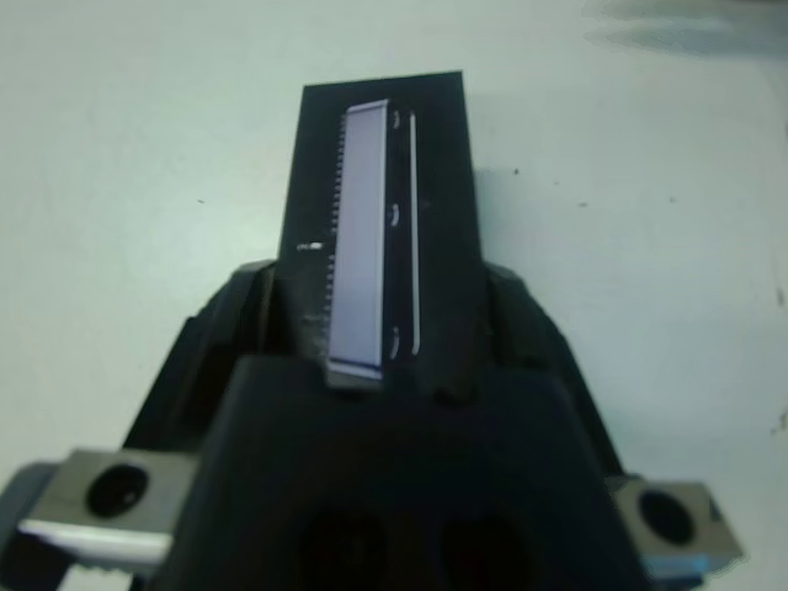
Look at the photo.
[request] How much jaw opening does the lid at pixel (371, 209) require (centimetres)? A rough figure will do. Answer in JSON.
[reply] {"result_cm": 6}
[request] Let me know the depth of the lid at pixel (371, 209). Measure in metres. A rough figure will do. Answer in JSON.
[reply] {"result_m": 0.10}
